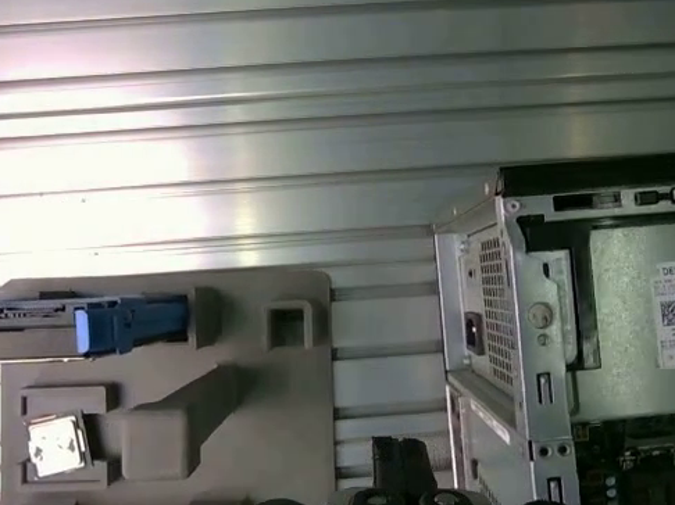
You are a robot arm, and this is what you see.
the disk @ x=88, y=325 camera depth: 21.0 cm
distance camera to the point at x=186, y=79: 38.5 cm
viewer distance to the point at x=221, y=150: 38.2 cm
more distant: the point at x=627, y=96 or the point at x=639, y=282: the point at x=627, y=96
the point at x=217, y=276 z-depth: 37.4 cm
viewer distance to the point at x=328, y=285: 37.2 cm
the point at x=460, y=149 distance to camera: 37.8 cm
